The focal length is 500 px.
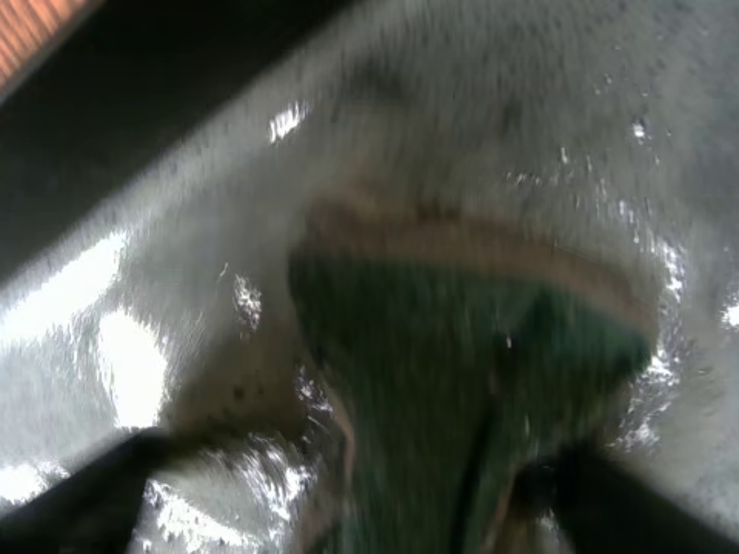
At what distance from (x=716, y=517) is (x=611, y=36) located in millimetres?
85

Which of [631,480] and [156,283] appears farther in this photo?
[156,283]

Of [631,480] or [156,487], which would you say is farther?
[156,487]

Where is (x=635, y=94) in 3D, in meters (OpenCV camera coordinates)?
(0.040, -0.027, 0.076)

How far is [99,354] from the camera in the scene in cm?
9.8

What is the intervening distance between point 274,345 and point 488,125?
5.1 centimetres

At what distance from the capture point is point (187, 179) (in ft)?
0.285

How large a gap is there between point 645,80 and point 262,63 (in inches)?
2.28

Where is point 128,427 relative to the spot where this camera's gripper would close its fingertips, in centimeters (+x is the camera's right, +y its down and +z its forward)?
(-4.6, -0.3, 0.6)

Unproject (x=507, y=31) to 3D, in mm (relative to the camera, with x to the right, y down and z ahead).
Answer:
(21, -37, 75)

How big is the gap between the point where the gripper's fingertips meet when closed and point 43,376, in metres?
0.065

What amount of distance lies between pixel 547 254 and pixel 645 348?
0.073ft

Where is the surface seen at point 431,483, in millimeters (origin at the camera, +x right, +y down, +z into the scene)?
(10, 32, 78)

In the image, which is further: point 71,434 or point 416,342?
point 71,434

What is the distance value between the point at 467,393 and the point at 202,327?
0.049 metres

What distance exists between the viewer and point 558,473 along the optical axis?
3.35 inches

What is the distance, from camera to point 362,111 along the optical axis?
0.078 m

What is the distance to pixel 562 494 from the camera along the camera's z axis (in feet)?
0.276

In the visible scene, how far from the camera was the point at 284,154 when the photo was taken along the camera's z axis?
8.1cm

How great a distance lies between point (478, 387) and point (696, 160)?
0.048 metres

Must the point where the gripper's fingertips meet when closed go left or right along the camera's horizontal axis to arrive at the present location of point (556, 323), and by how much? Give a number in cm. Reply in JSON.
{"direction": "right", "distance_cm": 3.2}

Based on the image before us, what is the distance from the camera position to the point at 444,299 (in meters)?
0.078

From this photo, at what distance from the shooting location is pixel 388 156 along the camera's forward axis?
0.080 m

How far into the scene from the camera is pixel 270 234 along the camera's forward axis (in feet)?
0.280
